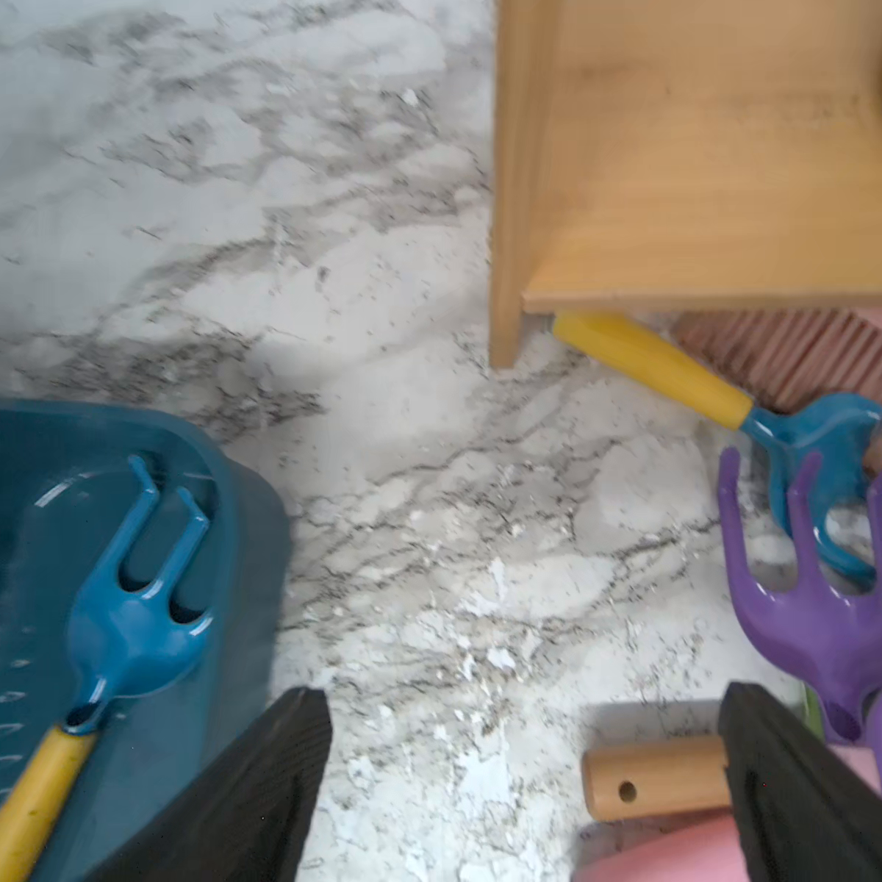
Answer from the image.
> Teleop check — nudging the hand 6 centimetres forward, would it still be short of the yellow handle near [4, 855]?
no
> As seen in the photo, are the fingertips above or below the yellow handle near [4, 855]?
above
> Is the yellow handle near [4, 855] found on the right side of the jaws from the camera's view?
no
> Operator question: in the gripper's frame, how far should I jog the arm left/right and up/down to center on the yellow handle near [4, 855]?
left 20.9 centimetres and down 14.6 centimetres
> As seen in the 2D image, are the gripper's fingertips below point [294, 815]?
no
